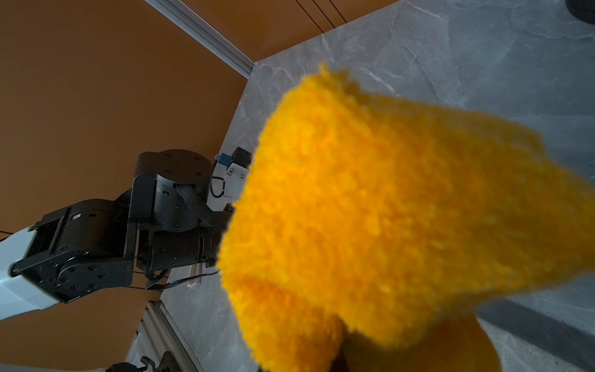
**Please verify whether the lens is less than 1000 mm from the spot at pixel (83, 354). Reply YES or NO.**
YES

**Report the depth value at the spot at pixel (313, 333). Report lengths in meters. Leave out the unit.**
0.064

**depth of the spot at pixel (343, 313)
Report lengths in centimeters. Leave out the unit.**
6.3

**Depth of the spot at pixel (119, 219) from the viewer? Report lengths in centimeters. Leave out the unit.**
28.8

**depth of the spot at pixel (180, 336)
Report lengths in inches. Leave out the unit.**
24.3

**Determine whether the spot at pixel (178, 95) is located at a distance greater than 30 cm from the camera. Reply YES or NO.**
YES

